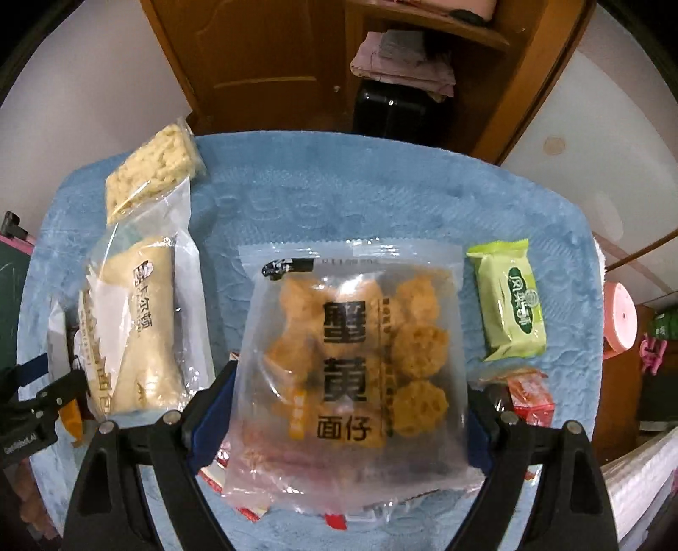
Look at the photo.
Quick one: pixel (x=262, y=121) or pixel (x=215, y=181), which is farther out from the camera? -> Pixel (x=262, y=121)
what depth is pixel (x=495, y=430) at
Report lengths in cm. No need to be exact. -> ~6 cm
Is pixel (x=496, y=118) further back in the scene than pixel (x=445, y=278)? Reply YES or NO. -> YES
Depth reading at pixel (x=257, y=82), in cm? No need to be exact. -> ~86 cm
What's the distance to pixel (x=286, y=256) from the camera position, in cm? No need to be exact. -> ~11 cm
